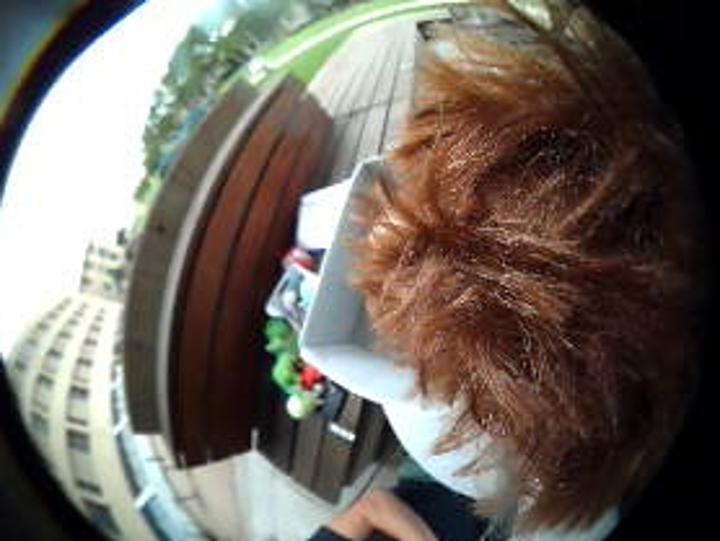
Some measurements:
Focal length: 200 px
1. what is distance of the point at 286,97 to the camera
95.7 cm or so.
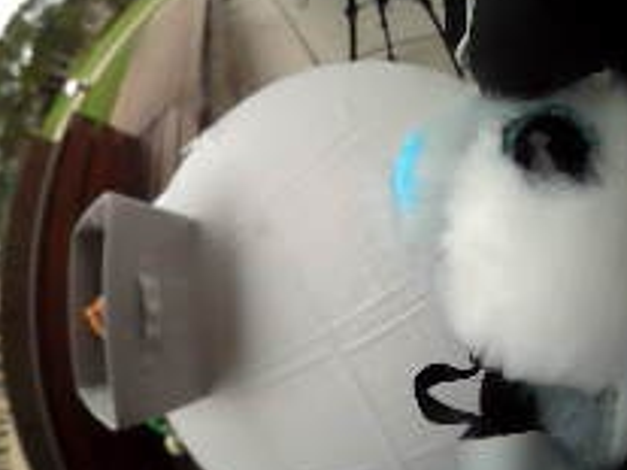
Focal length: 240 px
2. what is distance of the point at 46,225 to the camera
64.1 cm or so.
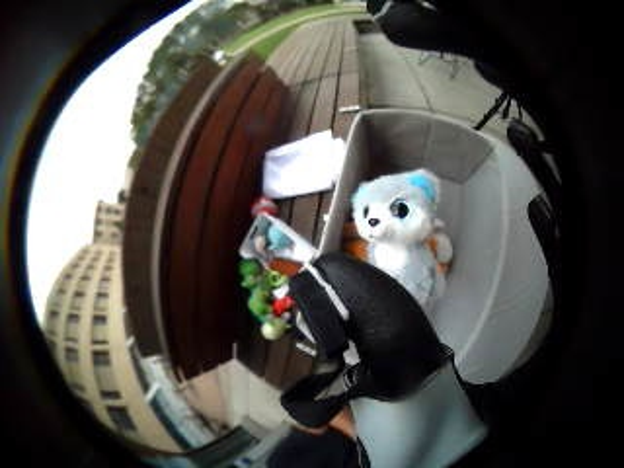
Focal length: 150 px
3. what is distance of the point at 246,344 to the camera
86.3 cm or so.
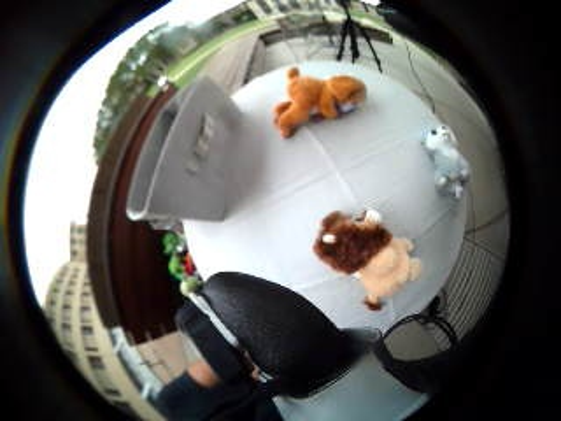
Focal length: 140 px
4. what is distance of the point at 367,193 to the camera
16.2 cm or so.
